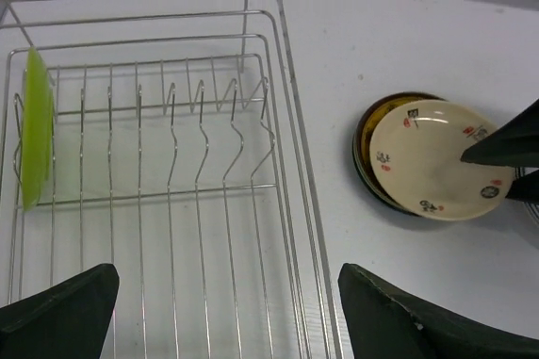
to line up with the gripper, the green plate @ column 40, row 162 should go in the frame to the right.
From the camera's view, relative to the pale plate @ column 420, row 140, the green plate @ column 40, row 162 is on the left.
